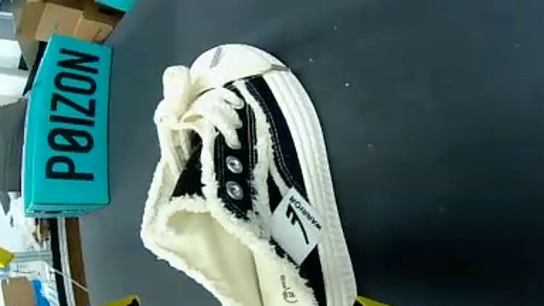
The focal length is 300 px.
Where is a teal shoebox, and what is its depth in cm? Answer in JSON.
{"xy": [65, 146], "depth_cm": 45.6}
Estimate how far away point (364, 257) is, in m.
0.19
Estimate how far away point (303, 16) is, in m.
0.23
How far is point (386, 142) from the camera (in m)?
0.18
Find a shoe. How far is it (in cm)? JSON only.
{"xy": [241, 217], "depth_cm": 14.9}
